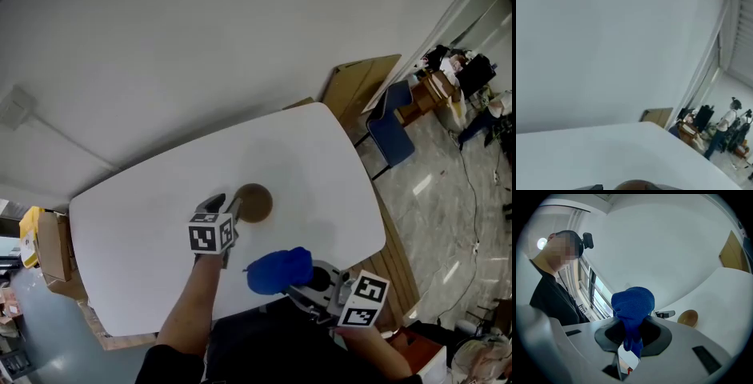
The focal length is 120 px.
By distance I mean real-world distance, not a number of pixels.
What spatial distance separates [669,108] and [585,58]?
1063 mm

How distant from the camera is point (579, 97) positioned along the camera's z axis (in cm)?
42.4

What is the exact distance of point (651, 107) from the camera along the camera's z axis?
94.3 centimetres

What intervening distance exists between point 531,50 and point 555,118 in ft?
0.771

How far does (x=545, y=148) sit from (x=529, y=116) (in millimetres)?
163

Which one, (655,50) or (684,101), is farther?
(684,101)

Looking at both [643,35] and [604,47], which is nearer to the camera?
[604,47]

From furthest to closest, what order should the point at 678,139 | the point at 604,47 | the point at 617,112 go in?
the point at 617,112 → the point at 678,139 → the point at 604,47

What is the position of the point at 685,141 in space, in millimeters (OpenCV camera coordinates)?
(908, 780, 2005)

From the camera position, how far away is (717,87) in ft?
14.487

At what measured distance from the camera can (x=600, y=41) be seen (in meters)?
0.403

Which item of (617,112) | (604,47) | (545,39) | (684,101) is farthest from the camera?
(684,101)

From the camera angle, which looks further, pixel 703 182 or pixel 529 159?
pixel 703 182

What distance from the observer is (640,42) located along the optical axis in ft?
1.821

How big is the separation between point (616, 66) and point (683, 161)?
0.434 metres

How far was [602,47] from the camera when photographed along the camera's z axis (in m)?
0.420

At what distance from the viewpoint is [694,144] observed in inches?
98.67

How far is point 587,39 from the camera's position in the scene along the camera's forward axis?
36.4 cm

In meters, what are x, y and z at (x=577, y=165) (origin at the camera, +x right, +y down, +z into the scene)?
(-0.116, 0.139, 0.206)

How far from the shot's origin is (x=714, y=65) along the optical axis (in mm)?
3472

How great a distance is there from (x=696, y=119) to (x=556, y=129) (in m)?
3.802

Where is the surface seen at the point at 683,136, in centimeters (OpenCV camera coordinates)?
(87.0, 69.3, 201.7)

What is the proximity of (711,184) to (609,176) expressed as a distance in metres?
0.323
